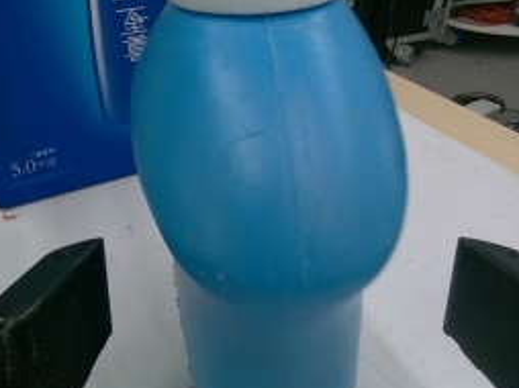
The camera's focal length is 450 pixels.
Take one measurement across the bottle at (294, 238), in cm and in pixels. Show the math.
True size: about 3.8 cm
Edges: (166, 238), (395, 238)
Apparent size = 395 - 166 = 229 px
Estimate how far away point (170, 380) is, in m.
0.217
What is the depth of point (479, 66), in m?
2.316
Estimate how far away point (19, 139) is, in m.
0.304
